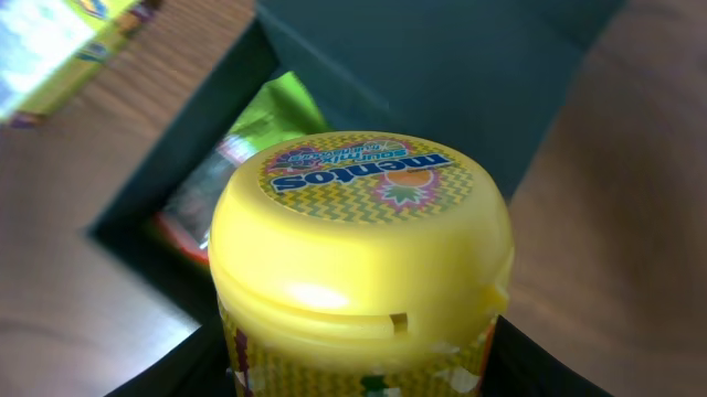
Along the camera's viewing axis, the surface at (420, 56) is 0.239 m out.
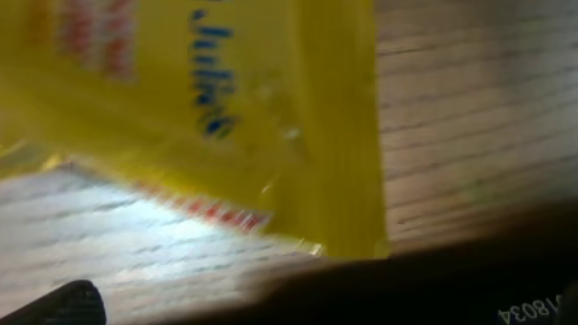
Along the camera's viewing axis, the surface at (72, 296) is 0.088 m out.
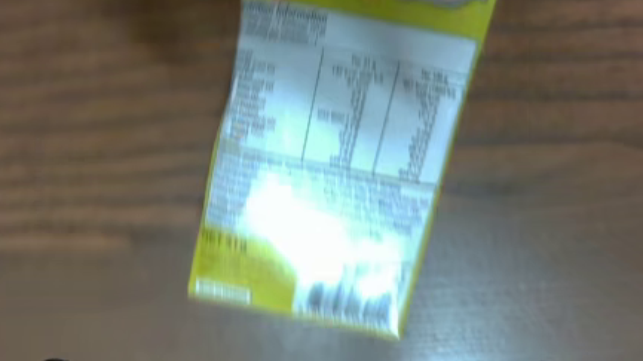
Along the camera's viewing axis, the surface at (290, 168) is 0.152 m out.
